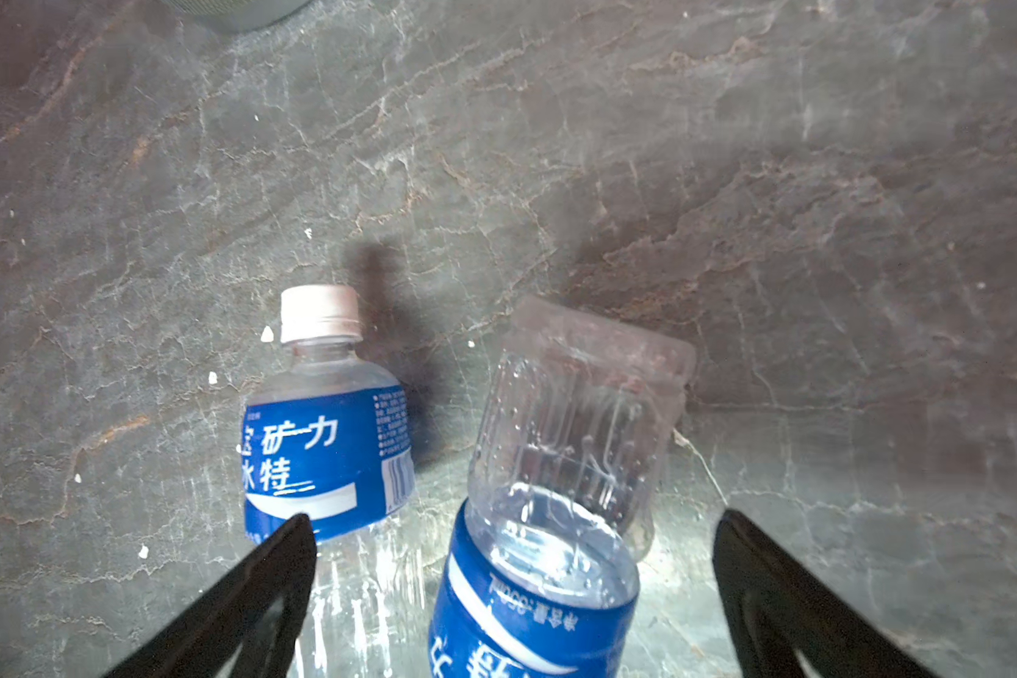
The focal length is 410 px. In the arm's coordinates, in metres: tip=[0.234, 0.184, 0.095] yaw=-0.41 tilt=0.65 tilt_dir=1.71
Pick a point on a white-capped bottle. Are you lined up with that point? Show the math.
White-capped bottle: pixel (327, 465)
Where the gripper would land if lowered straight down: (536, 498)
Error right in the picture ≈ -0.077 m
Error up in the picture ≈ 0.001 m
Picture right, in the arm's axes = (cos(yaw), sin(yaw)) = (cos(-0.41), sin(-0.41)) = (0.917, -0.399)
Picture up, in the arm's axes = (-sin(yaw), cos(yaw)) = (0.399, 0.917)
Move = error right × picture right + error up × picture up = -0.077 × (0.917, -0.399) + 0.001 × (0.399, 0.917) = (-0.070, 0.032) m
New position = tip + move = (0.234, 0.184) + (-0.070, 0.032) = (0.164, 0.216) m
Length of the move = √((-0.070)² + 0.032²) = 0.077 m
Lined up (within 0.02 m)? 0.077 ≥ 0.02, so no
